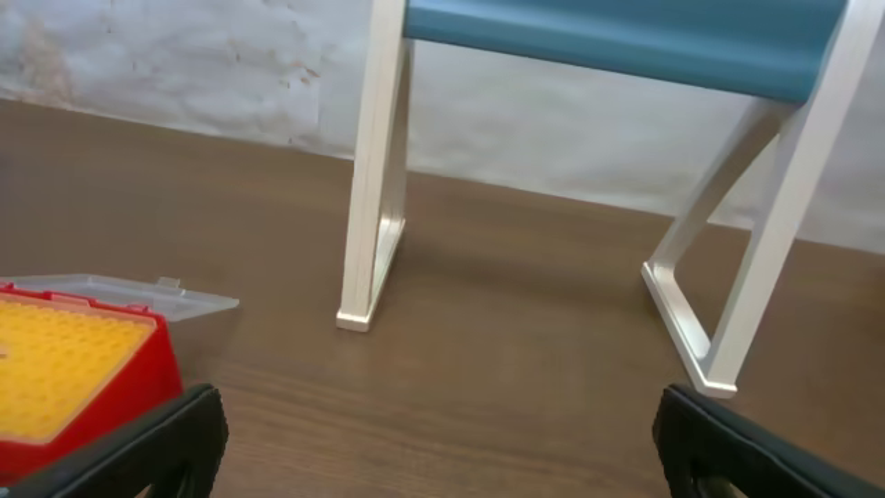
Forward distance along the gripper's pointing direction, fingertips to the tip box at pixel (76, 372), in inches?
Approx. 3.6 in.
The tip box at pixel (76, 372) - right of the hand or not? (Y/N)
N
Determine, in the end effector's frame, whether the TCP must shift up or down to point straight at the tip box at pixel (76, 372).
Down.
